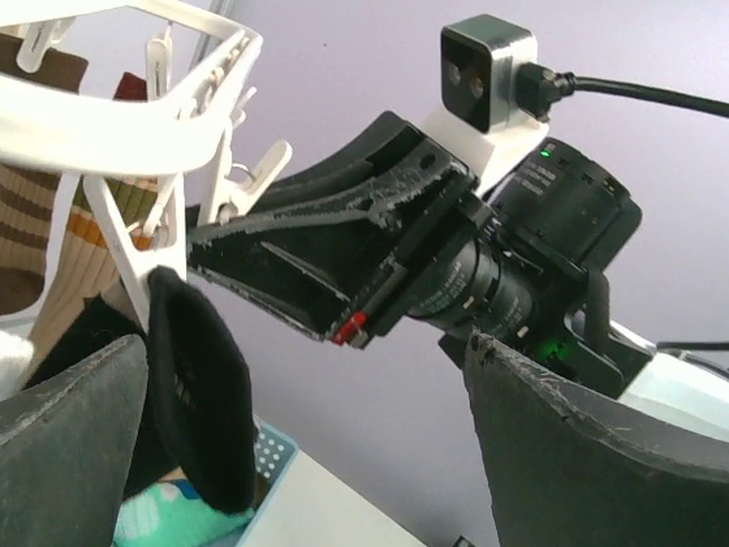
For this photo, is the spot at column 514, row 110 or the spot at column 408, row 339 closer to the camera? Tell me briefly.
The spot at column 514, row 110, I think.
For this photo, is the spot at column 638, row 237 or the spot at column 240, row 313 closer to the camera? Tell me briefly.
The spot at column 638, row 237, I think.
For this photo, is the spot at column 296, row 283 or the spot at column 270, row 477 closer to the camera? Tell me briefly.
The spot at column 296, row 283, I think.
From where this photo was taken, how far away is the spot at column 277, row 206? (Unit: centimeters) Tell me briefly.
Estimated at 24.0 centimeters.
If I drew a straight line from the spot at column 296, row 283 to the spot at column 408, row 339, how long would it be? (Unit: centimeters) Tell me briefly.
roughly 61.2 centimeters
